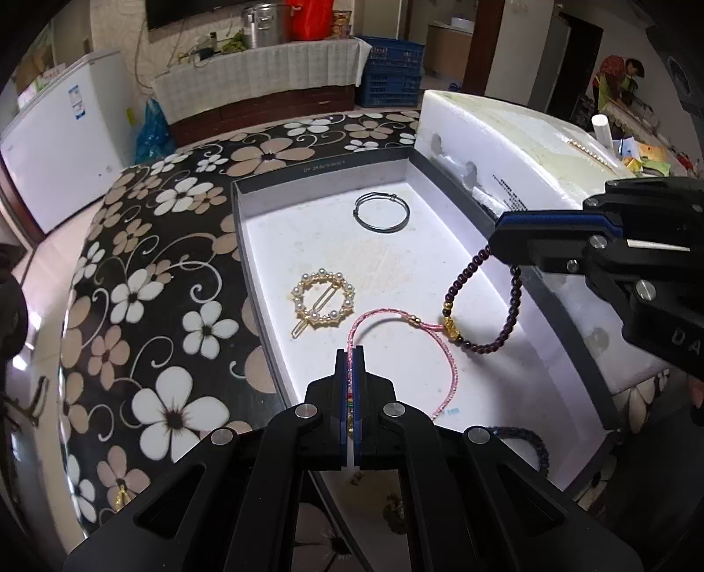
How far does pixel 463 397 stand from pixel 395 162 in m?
0.210

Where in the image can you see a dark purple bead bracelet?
(483,343)

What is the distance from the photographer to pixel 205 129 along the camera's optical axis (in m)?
1.185

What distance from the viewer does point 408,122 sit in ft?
1.204

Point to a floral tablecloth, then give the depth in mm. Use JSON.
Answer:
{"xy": [153, 272], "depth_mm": 188}

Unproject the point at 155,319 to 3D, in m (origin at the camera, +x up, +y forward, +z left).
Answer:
(-0.021, 0.165, 0.149)

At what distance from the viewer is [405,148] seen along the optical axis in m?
0.228

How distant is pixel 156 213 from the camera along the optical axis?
0.229m

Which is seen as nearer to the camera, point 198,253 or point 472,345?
point 472,345

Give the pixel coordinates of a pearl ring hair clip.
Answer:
(322, 298)

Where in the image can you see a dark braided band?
[529,438]

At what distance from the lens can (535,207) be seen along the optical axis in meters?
0.142

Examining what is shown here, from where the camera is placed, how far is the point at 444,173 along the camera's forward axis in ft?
0.679

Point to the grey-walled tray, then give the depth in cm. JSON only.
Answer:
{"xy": [320, 170], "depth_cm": 21.4}

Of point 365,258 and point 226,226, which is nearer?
point 365,258

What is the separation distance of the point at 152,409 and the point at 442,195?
10.93 inches

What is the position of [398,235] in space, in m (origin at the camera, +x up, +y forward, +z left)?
(0.045, 0.212, -0.037)

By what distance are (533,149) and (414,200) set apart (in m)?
0.122

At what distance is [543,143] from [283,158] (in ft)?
0.888

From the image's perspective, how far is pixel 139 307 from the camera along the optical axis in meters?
0.169

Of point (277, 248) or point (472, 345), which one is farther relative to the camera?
point (277, 248)

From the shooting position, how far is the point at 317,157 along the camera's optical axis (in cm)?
28.5

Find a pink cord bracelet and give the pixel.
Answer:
(444, 351)
